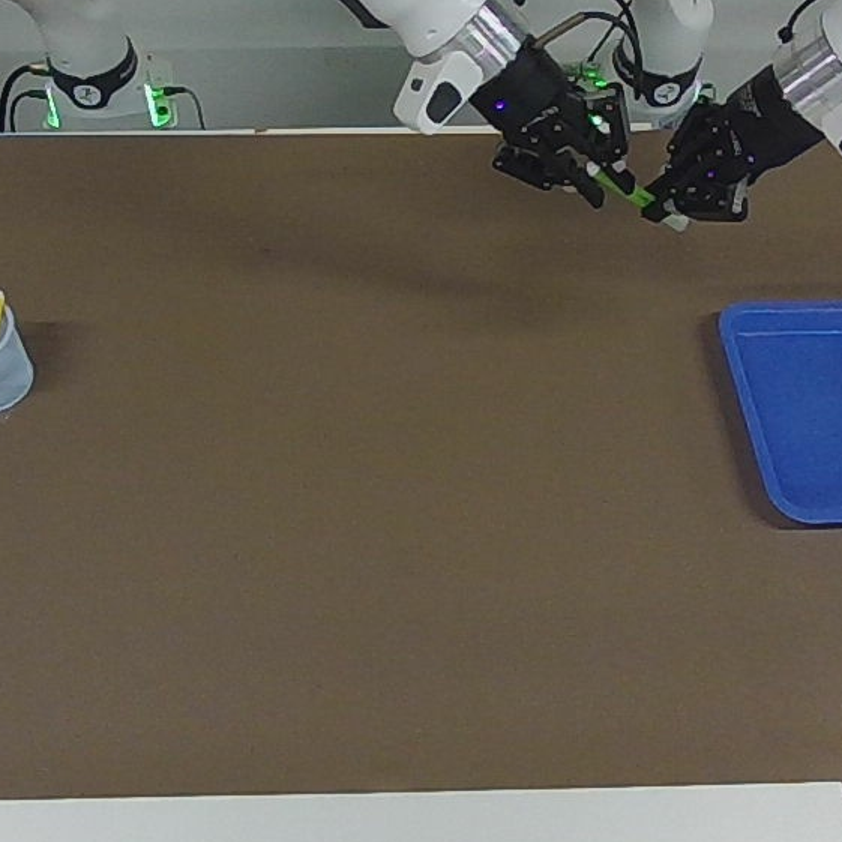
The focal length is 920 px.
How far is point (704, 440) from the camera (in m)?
0.982
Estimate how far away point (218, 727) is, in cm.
81.4
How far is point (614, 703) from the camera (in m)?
0.828
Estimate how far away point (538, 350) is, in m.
1.046
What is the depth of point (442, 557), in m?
0.905
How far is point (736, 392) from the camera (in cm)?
99.9
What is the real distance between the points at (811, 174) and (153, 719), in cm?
101.6
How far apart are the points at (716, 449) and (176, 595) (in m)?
0.572
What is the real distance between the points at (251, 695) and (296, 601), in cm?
9.3
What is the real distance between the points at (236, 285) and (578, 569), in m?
0.500
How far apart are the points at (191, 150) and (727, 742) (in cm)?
90.7
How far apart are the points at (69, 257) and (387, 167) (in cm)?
41.4
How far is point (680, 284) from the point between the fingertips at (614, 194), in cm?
30.7
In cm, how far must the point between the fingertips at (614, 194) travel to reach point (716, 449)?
32.0
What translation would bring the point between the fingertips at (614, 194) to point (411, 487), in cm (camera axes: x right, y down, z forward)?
-18.2, 28.7, 10.7
